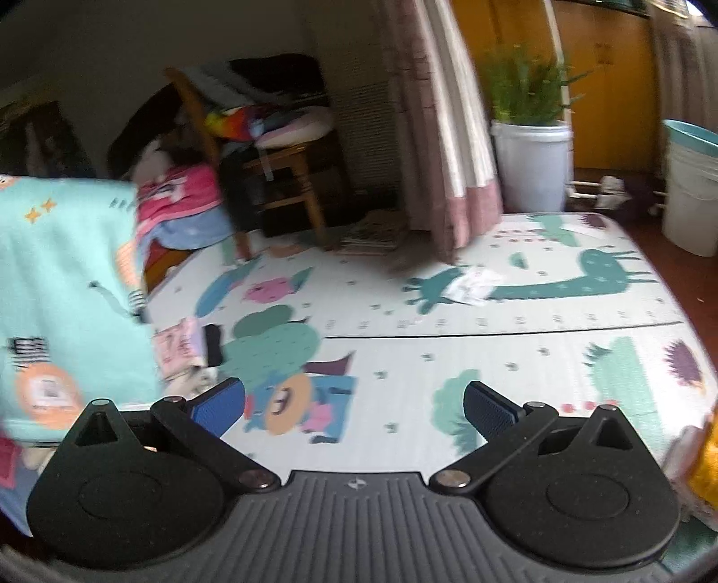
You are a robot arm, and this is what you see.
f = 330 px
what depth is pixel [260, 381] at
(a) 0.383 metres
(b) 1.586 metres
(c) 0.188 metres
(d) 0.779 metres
d
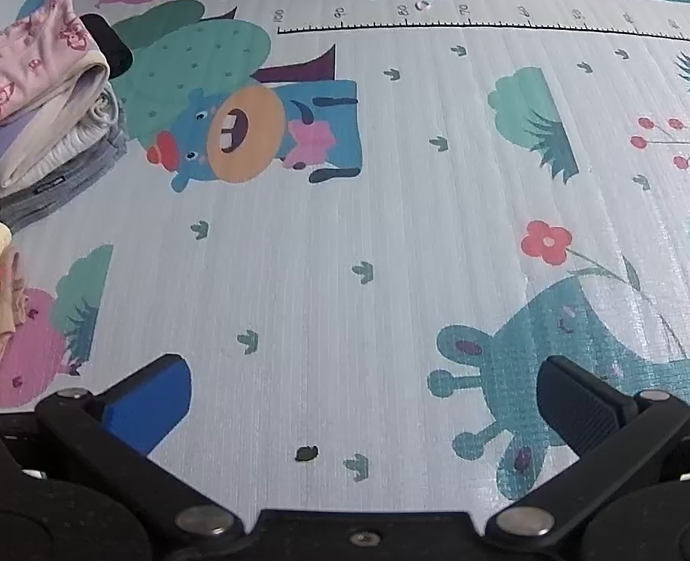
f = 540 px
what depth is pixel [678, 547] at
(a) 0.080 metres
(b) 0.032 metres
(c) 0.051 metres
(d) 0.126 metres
c
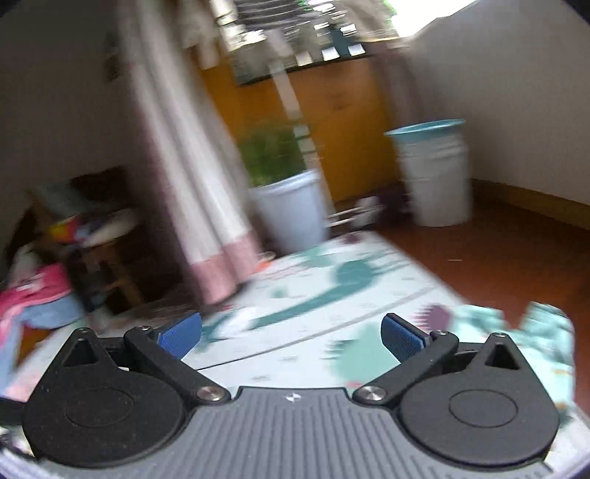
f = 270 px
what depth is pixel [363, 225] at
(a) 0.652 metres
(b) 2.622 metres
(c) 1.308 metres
c
